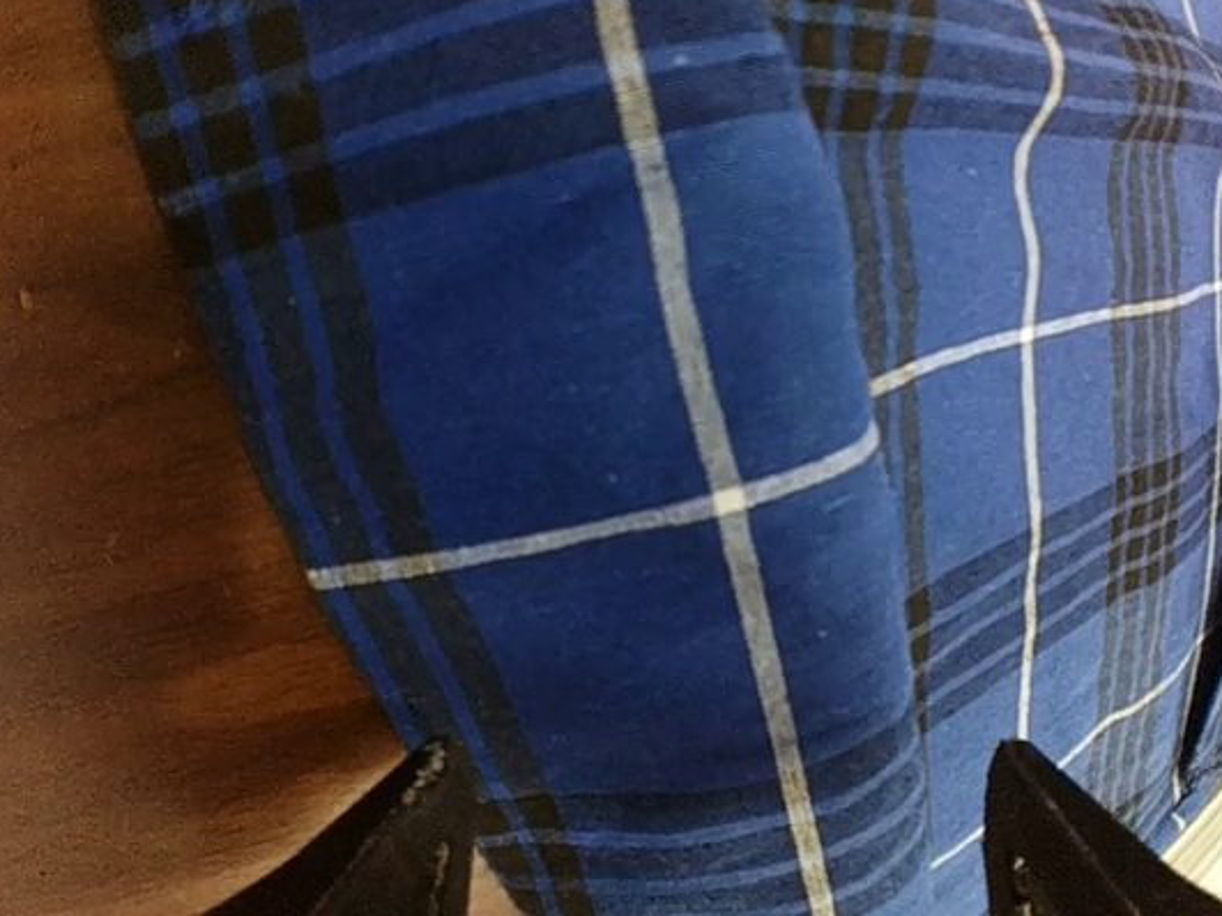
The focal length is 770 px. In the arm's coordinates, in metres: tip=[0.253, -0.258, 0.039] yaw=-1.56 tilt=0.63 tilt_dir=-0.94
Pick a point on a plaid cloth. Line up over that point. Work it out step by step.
Plaid cloth: at (781, 258)
Where the gripper would land: (681, 743)
Gap right in the image ~ 0.008 m
Gap up in the image ~ 0.068 m
Image right, in the arm's axes = (cos(yaw), sin(yaw)) = (cos(-1.56), sin(-1.56)) = (0.011, -1.000)
Image up, in the arm's axes = (-sin(yaw), cos(yaw)) = (1.000, 0.011)
Move = gap right * image right + gap up * image up = 0.008 * (0.011, -1.000) + 0.068 * (1.000, 0.011) = (0.068, -0.007) m
Goal = tip + move = (0.253, -0.258) + (0.068, -0.007) = (0.321, -0.265) m
Distance to move = sqrt(0.068**2 + (-0.007)**2) = 0.068 m
Lined up before the move (within 0.02 m)? 0.068 >= 0.02, so no
